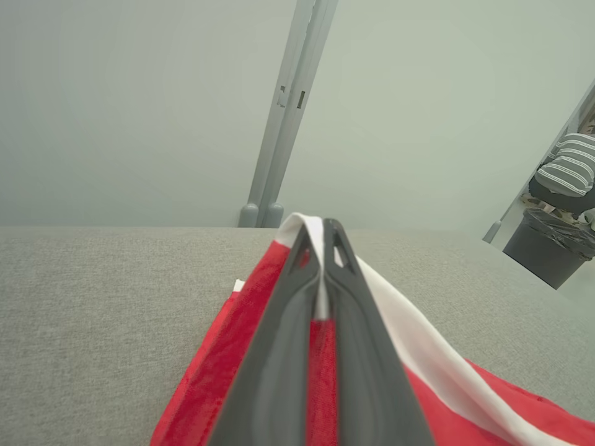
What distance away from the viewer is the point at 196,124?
54.6 centimetres

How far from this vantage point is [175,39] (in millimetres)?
460

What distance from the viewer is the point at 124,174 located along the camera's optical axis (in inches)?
21.65

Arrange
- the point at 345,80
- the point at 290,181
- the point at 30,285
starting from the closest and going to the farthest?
the point at 30,285
the point at 345,80
the point at 290,181

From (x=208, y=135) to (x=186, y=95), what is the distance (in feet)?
0.262

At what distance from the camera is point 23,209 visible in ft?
1.693

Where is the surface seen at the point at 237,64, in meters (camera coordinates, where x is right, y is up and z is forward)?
(-0.102, 0.272, 0.514)

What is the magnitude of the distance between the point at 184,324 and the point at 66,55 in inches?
17.38

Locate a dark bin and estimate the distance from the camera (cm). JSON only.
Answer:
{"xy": [552, 244], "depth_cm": 104.5}

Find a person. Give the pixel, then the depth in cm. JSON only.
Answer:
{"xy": [581, 170], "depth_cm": 180.2}

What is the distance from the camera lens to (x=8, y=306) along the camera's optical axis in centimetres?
20.5

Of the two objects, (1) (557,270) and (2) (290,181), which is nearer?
(2) (290,181)

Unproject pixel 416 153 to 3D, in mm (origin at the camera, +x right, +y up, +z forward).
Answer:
(322, 187, 799)

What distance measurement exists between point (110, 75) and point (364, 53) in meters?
0.454

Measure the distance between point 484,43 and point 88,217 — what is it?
0.933 meters

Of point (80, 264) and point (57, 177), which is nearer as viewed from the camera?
point (80, 264)

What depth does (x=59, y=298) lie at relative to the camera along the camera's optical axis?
0.221 meters

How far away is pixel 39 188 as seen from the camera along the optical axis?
0.508m

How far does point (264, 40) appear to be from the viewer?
50.8cm
